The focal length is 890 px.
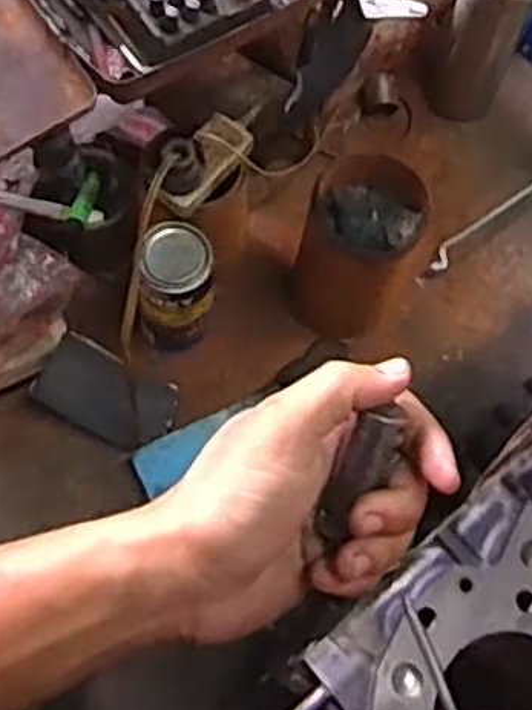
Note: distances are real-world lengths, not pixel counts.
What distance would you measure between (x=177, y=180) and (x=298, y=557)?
17.99 inches

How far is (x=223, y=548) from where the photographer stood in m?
0.321

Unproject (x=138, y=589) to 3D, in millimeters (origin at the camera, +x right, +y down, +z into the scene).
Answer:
(-46, 83, 331)

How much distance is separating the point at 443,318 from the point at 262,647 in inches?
14.83

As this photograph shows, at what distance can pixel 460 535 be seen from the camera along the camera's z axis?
60.0cm

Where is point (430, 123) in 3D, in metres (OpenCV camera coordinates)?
(0.191, -0.270, 1.010)

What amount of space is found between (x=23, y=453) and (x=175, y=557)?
0.595 m

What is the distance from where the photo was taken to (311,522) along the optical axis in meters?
0.377

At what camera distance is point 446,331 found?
3.090ft

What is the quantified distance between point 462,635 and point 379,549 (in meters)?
0.213

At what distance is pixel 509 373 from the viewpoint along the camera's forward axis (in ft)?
3.021

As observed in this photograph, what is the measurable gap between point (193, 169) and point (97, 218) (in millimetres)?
139

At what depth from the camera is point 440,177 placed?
0.991 m

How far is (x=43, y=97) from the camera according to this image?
0.584 m

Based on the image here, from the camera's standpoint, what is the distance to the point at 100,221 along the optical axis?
0.845 metres

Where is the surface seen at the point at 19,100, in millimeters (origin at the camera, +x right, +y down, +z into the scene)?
(-169, -174, 583)

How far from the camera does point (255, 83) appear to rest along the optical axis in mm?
909

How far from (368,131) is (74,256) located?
37.5 cm
